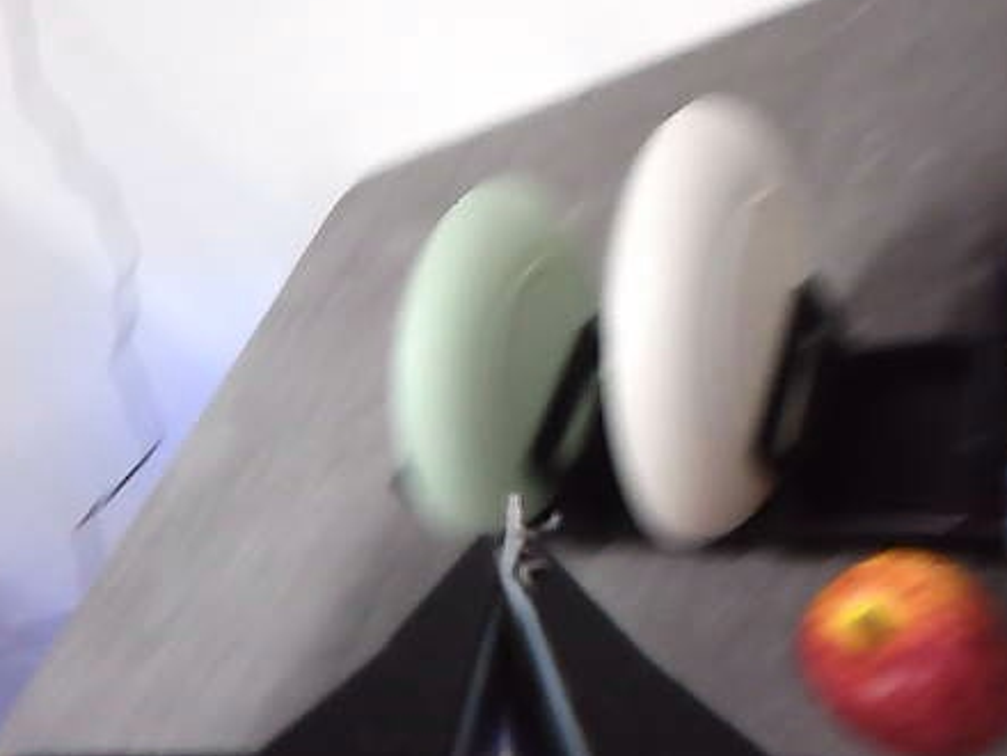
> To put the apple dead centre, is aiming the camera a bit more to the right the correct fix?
Yes.
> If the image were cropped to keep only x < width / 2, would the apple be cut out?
Yes.
